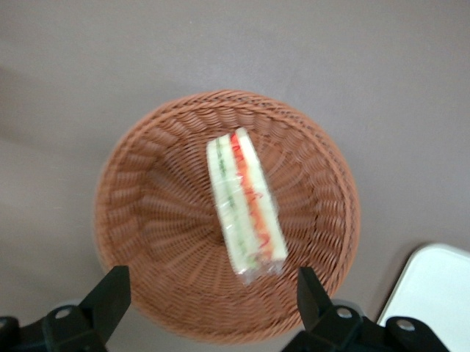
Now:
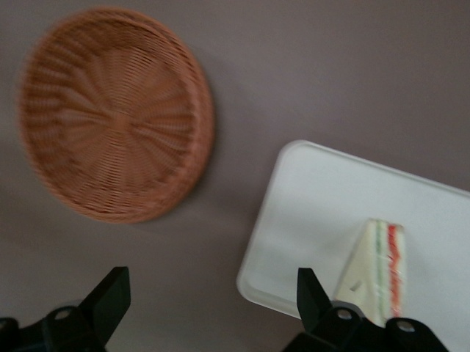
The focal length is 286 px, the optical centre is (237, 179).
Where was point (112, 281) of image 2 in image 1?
on the gripper
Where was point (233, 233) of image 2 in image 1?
hidden
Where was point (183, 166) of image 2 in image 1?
hidden
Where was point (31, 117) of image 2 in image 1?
[114, 214]
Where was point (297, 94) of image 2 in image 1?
[433, 193]
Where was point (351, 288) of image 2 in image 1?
out of view
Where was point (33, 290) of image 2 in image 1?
out of view
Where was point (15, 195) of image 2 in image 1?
[69, 293]
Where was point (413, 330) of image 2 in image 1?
on the gripper
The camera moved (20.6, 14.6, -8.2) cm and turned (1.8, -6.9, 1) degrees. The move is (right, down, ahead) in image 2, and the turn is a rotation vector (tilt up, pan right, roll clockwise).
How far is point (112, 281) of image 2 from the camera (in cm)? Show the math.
Same point in image 1: it moves with the camera, so can't triangulate
Depth ≈ 12.8 cm
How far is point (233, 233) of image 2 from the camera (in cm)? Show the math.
Same point in image 1: hidden, so can't triangulate
Depth ≈ 45.1 cm
